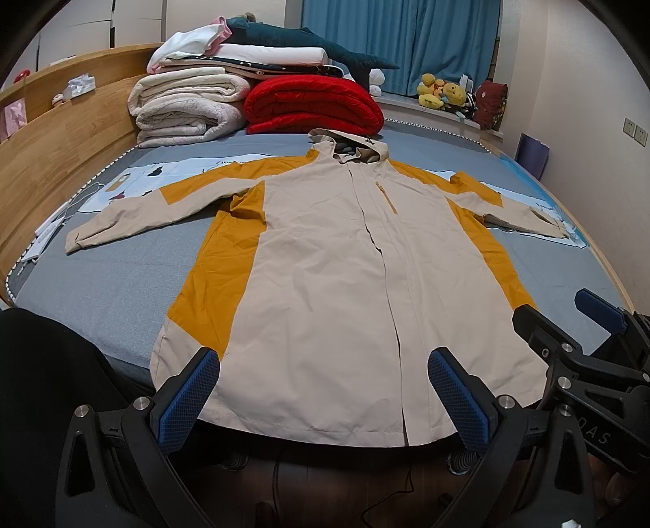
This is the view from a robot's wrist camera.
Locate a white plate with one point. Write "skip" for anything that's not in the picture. skip
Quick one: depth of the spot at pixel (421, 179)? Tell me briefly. Estimated at 64.9 cm.
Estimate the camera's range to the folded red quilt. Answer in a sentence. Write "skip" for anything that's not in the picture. The folded red quilt sits about 79.9 cm away.
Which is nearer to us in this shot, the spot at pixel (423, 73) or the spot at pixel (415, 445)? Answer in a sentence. It looks like the spot at pixel (415, 445) is nearer.
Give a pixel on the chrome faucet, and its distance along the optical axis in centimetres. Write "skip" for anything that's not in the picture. skip
